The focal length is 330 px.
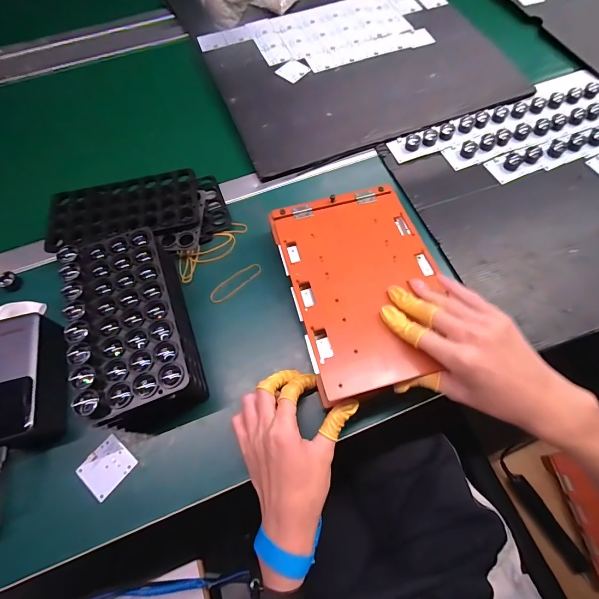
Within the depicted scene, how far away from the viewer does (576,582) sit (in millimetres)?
673

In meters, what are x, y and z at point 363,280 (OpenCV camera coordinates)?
(0.071, -0.021, 0.366)

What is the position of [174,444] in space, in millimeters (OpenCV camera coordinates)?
(-133, 154, 350)

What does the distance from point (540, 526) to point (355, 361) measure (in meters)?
0.750

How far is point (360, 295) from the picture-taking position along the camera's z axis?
35.5 cm

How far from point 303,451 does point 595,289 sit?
406 mm

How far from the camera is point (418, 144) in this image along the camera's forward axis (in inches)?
19.48

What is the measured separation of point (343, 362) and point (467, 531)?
30.2 cm

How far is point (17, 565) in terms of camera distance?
30.8cm

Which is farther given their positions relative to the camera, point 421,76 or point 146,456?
point 421,76

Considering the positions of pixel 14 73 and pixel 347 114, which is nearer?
pixel 347 114

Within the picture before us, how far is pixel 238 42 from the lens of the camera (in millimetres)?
593

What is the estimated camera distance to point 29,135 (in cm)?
69.3

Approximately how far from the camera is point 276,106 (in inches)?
21.06

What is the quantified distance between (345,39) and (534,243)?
476mm

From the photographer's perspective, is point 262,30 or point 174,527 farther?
point 262,30

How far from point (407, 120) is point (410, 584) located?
63.5 centimetres

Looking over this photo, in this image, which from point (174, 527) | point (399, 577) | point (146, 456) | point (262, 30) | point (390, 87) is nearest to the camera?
point (146, 456)

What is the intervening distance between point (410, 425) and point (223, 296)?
322 millimetres

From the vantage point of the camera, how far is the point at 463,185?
470mm

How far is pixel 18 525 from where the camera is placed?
0.319m

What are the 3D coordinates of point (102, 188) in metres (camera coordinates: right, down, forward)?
(-0.270, -0.152, 0.460)

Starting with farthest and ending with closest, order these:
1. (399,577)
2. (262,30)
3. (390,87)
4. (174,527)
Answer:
(262,30)
(390,87)
(174,527)
(399,577)
